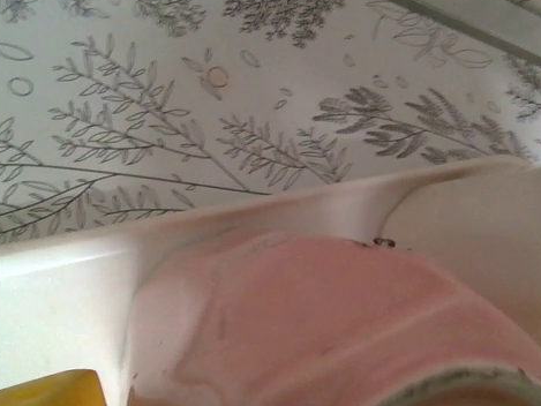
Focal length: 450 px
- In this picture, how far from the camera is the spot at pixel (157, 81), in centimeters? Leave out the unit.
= 16.0
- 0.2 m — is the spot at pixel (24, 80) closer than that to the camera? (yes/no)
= yes
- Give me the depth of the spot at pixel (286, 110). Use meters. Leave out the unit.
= 0.171
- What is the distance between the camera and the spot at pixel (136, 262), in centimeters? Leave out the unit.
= 14.9
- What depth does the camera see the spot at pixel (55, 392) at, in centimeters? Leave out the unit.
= 8.0
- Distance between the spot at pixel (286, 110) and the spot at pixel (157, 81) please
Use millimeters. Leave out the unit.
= 47
